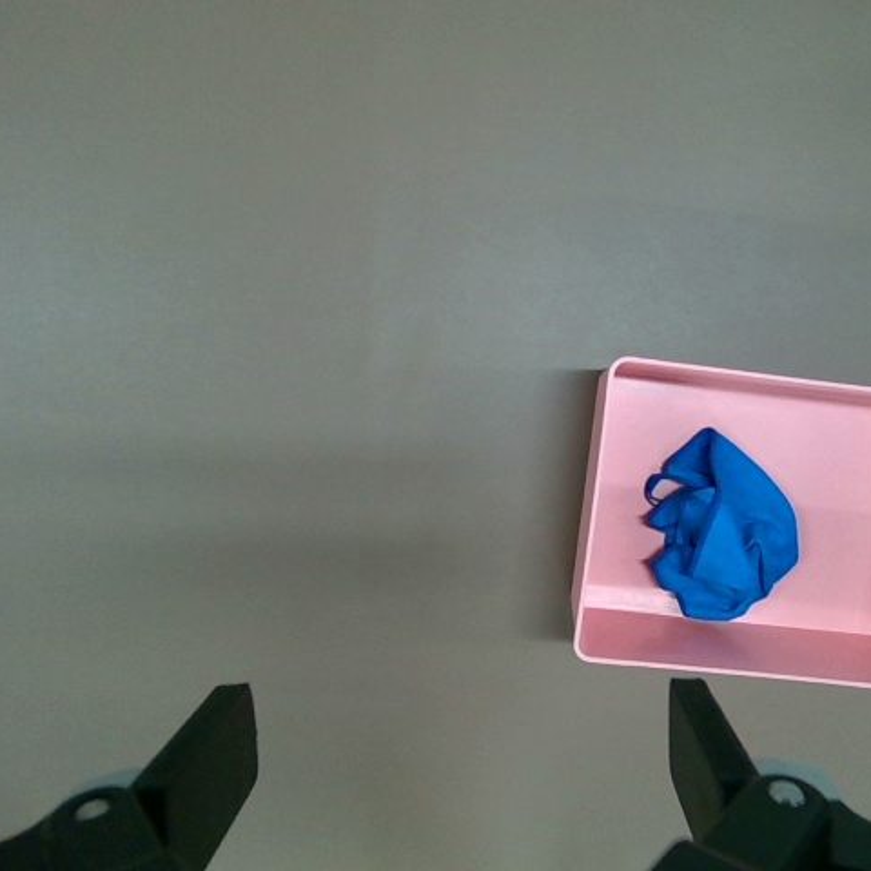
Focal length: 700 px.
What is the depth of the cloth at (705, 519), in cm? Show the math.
Physical size ≈ 14.5 cm
Edges: (662, 466), (766, 594)
Size in pixels = √((766 − 662)² + (594 − 466)²) = 165 px
Distance from the camera = focal length × physical size / size in pixels = 700 × 14.5 / 165 = 61.5 cm
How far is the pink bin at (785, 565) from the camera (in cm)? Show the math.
Physical size ≈ 25.5 cm
Edges: (772, 676), (807, 382)
Size in pixels = √((807 − 772)² + (676 − 382)²) = 296 px
Distance from the camera = focal length × physical size / size in pixels = 700 × 25.5 / 296 = 60.3 cm
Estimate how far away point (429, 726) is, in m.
0.665
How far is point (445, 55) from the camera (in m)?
0.598
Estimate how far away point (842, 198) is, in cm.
62.0
